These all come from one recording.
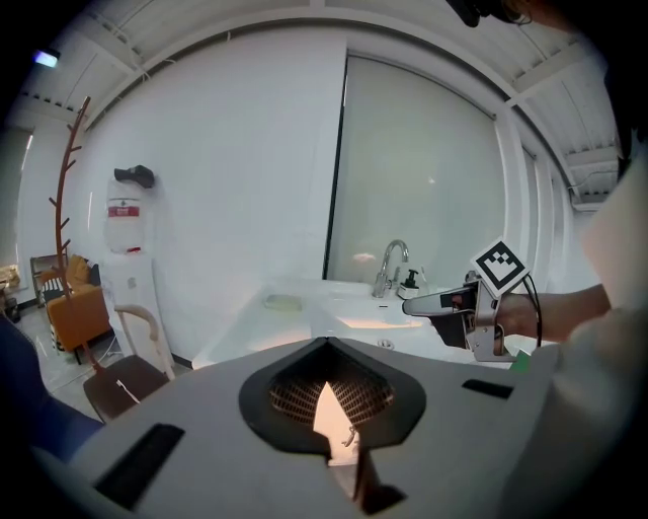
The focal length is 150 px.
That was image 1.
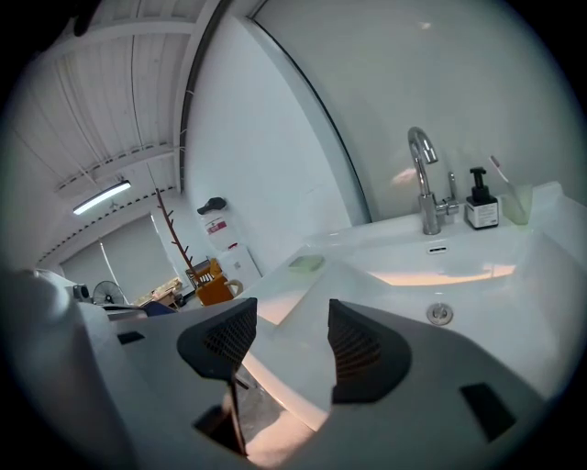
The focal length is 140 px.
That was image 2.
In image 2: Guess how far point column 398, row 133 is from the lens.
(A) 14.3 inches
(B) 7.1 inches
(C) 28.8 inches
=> (A) 14.3 inches
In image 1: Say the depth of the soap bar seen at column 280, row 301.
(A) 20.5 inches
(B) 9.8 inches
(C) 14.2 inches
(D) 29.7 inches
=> (A) 20.5 inches
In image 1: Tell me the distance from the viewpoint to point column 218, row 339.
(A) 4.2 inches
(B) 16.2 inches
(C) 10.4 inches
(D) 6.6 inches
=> (C) 10.4 inches
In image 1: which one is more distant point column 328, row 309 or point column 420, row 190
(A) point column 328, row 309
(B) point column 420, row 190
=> (B) point column 420, row 190
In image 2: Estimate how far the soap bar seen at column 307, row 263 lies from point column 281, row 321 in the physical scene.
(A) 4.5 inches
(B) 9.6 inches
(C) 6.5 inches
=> (B) 9.6 inches
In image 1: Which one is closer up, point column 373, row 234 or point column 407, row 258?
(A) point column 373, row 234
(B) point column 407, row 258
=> (B) point column 407, row 258
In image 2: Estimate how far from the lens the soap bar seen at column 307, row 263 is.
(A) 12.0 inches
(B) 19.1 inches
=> (B) 19.1 inches
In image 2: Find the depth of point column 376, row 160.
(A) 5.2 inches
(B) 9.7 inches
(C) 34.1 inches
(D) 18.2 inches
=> (D) 18.2 inches
